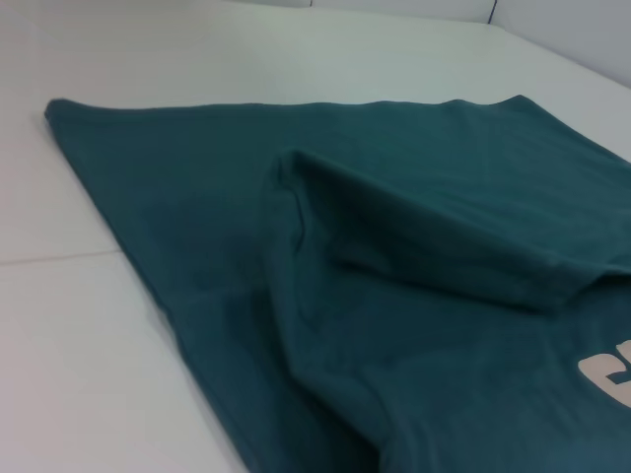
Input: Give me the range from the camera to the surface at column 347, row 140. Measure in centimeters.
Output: The camera is 51.8 centimeters from the surface at column 347, row 140.
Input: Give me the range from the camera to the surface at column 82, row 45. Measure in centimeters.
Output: The camera is 59.0 centimeters from the surface at column 82, row 45.
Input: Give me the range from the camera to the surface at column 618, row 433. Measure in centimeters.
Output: The camera is 28.1 centimeters from the surface at column 618, row 433.
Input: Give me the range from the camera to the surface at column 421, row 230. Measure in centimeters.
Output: The camera is 32.6 centimeters from the surface at column 421, row 230.
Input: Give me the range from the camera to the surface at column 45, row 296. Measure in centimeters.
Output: The camera is 28.9 centimeters from the surface at column 45, row 296.
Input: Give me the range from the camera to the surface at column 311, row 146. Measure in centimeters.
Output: The camera is 49.4 centimeters from the surface at column 311, row 146.
